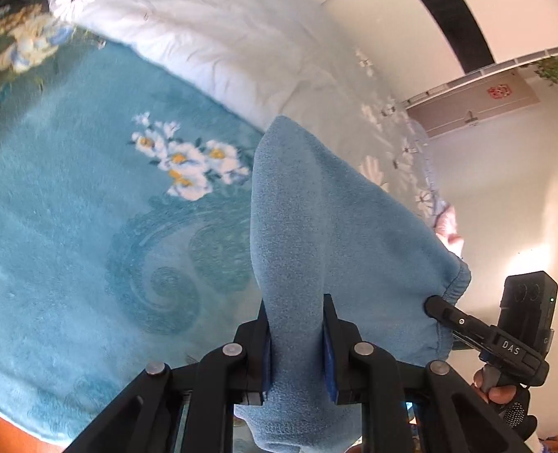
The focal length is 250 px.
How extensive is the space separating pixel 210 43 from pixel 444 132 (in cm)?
352.6

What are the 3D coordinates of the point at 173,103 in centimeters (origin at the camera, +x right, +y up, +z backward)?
(-20.1, 23.3, -40.3)

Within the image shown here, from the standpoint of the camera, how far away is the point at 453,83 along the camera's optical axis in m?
1.45

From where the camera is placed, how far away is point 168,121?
391 millimetres

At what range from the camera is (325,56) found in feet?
2.41

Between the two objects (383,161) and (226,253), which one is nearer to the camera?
(226,253)

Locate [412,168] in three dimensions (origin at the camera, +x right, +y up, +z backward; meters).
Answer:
(0.624, 0.280, -1.041)

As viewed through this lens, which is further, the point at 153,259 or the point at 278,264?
the point at 153,259

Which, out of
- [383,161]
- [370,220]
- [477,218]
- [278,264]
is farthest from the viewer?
[477,218]

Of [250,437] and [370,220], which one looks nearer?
[370,220]

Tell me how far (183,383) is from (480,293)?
2.22 meters

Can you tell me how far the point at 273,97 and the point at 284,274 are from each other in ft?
1.62

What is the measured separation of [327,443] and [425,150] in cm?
169.1

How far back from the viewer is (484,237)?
169.9 cm

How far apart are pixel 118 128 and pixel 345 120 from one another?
0.58 metres

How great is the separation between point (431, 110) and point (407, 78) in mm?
1815

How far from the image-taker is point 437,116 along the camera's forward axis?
2787mm

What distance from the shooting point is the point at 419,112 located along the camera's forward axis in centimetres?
297.7

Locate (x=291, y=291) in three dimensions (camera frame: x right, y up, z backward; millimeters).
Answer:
(5, -26, -97)

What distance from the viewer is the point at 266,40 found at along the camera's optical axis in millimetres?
536

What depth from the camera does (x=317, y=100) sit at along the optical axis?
0.60m

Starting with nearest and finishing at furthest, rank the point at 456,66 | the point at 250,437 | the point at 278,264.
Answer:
the point at 278,264, the point at 250,437, the point at 456,66

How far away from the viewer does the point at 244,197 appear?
1.500ft
